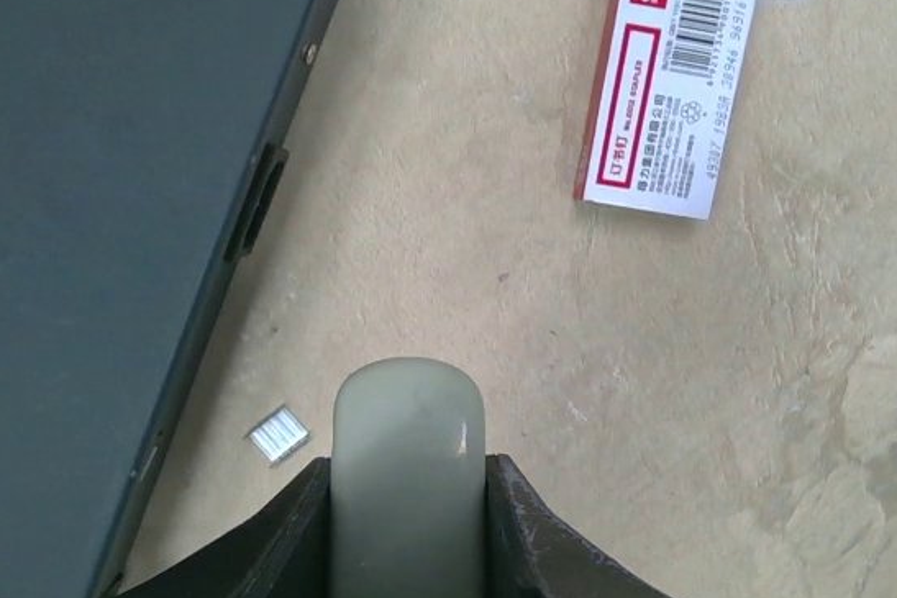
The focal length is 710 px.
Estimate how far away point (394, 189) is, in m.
0.207
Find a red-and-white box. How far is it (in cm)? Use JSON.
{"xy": [681, 7], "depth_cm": 18.7}
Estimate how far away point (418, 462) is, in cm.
12.2
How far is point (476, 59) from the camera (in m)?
0.201
